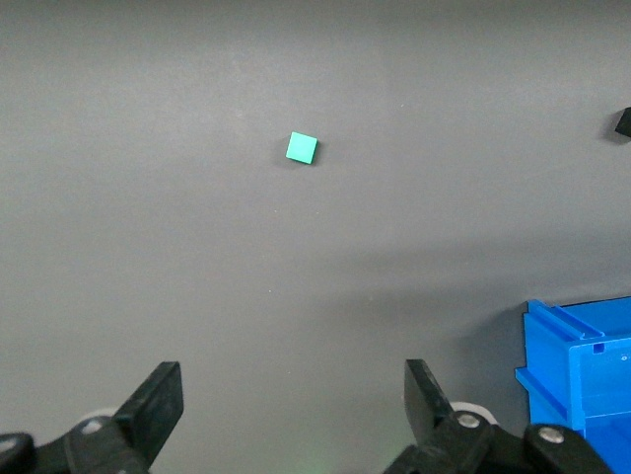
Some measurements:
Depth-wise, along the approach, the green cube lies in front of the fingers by 0.392 meters.
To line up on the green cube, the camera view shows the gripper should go up.
